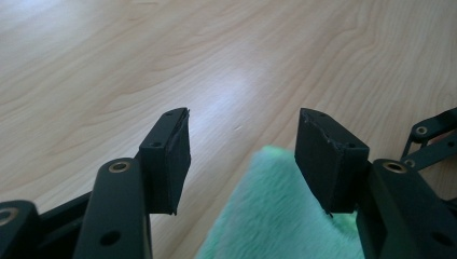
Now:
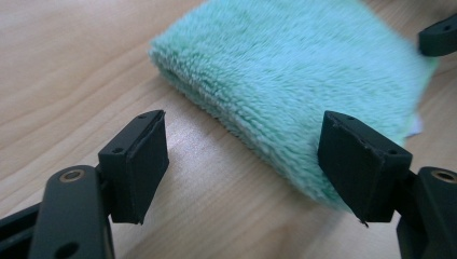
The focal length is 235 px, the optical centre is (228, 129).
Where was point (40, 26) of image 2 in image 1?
out of view
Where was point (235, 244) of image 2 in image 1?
out of view
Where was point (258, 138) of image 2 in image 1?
moved
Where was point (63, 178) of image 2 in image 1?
on the gripper
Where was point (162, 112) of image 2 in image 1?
on the gripper
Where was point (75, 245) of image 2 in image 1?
on the gripper
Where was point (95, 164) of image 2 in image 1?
on the gripper
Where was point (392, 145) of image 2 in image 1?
on the gripper
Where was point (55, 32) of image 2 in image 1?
out of view
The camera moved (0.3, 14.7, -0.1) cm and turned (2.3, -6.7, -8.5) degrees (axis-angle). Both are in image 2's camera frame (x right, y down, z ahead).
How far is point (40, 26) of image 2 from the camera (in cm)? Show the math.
Same point in image 1: out of view, so can't triangulate
Depth ≈ 13.6 cm
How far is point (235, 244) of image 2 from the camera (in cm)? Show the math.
Same point in image 1: out of view, so can't triangulate
Depth ≈ 10.6 cm
